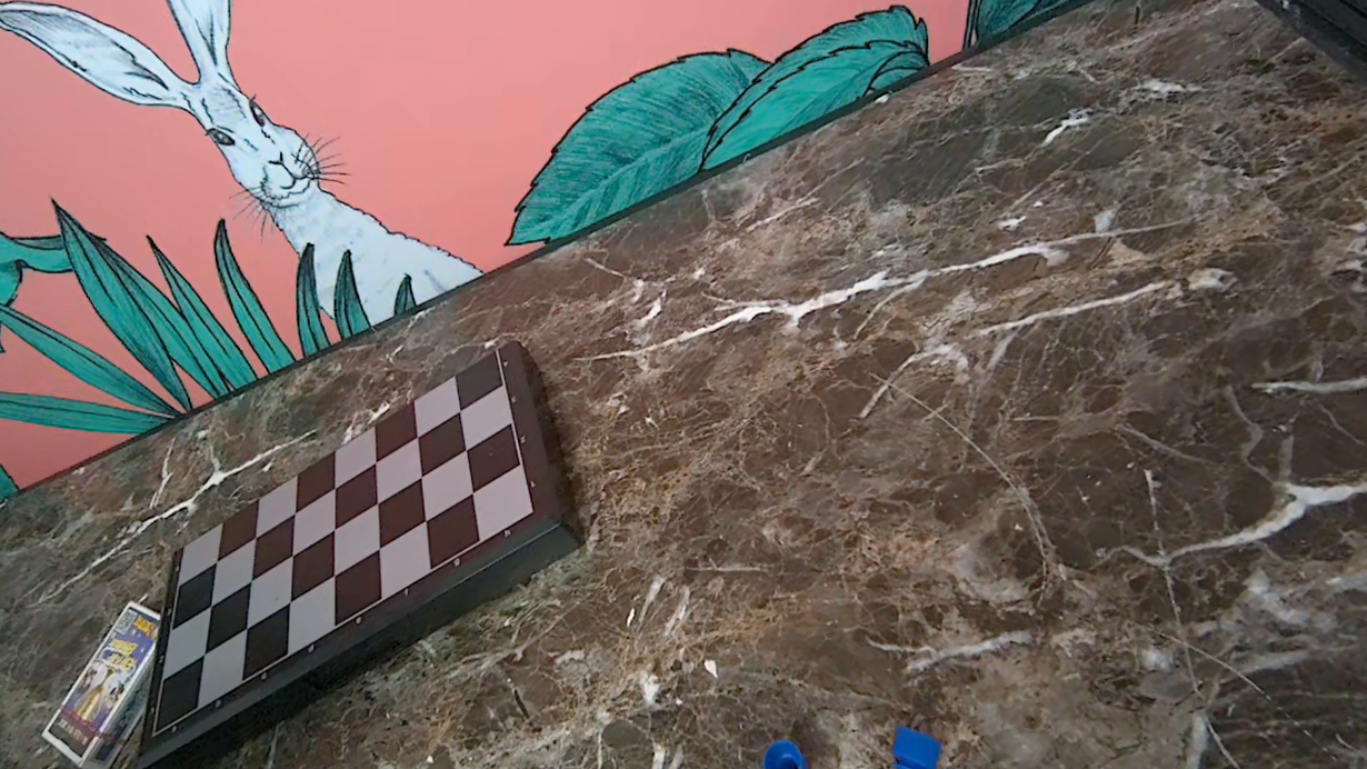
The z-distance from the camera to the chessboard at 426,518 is 42.5 centimetres.
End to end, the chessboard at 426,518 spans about 28.0 centimetres.
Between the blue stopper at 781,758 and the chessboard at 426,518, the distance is 23.0 centimetres.
